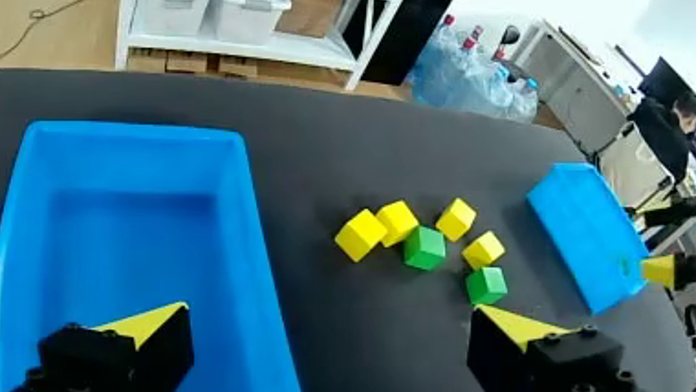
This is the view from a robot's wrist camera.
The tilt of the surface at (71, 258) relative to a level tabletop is 0 deg.
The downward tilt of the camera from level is 43 deg.
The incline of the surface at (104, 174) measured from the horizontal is 86 deg.
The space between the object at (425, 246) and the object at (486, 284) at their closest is 4.1 cm.
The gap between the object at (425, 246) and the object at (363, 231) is 3.7 cm.
